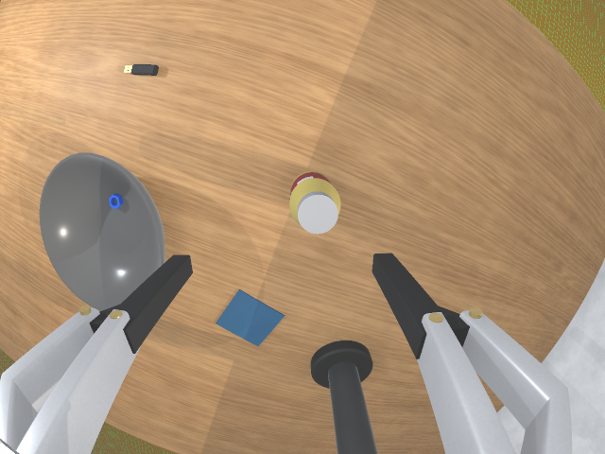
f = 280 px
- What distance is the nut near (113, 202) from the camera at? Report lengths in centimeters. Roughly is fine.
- 28 cm.
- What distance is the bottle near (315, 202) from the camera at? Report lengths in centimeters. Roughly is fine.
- 20 cm.
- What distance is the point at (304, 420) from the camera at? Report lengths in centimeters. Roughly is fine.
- 42 cm.
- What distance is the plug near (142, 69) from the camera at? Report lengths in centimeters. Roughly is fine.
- 23 cm.
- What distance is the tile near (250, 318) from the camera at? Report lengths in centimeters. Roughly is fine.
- 34 cm.
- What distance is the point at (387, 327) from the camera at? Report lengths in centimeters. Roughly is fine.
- 35 cm.
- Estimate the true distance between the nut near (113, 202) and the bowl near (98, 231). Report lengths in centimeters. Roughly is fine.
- 5 cm.
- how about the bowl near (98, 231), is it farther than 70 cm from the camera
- No.
